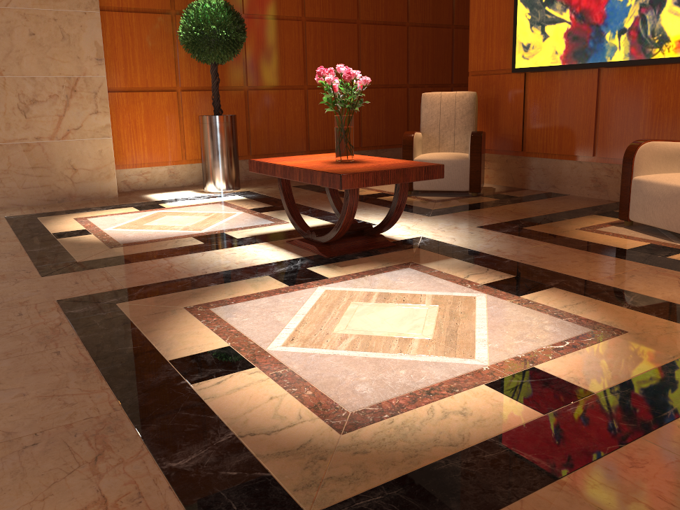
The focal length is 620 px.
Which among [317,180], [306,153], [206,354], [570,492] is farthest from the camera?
[306,153]

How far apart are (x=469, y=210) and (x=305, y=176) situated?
1994mm

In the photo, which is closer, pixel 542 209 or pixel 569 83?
pixel 542 209

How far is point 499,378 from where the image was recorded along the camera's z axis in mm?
2090

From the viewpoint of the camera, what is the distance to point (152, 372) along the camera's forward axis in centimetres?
219

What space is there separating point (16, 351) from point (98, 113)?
4176 millimetres

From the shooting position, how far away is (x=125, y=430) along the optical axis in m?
1.81

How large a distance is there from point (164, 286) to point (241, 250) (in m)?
0.81

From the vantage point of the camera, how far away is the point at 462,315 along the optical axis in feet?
8.82

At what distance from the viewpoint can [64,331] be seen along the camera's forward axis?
2602 millimetres

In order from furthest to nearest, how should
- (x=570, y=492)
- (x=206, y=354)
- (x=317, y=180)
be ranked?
(x=317, y=180) > (x=206, y=354) > (x=570, y=492)

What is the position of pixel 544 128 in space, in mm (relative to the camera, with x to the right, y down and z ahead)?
(1931, -1196, 5827)

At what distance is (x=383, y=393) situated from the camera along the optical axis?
78.8 inches

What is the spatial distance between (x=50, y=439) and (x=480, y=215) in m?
3.74

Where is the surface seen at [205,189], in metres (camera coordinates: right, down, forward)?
(-1.42, -0.69, 6.50)

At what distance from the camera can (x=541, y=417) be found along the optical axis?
184cm

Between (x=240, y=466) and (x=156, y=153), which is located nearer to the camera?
(x=240, y=466)

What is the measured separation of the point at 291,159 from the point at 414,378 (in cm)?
237

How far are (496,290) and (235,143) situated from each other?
4112 mm

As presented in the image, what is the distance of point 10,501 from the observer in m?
1.50

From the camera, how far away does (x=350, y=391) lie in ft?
6.62

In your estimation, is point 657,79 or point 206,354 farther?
point 657,79

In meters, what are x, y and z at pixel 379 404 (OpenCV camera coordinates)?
(0.12, 0.46, 1.93)
